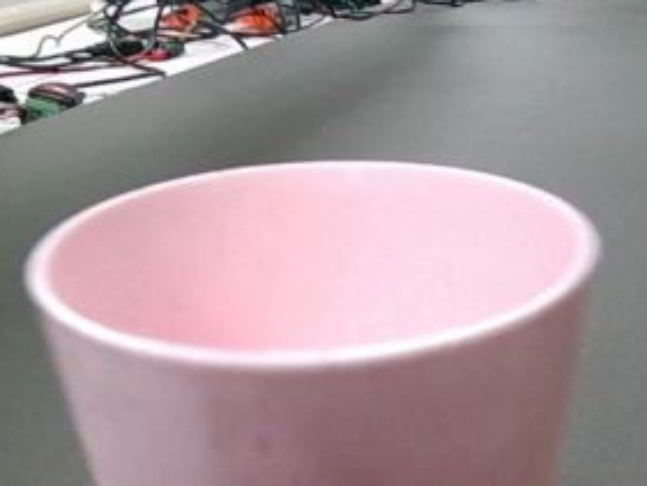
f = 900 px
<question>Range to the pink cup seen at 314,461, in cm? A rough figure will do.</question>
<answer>9</answer>
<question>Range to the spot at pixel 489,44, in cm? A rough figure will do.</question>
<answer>95</answer>
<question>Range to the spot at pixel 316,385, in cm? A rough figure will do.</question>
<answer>9</answer>
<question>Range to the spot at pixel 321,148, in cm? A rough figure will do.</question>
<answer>53</answer>
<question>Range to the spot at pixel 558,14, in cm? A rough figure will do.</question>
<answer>122</answer>
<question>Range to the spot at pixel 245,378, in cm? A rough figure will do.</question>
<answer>9</answer>
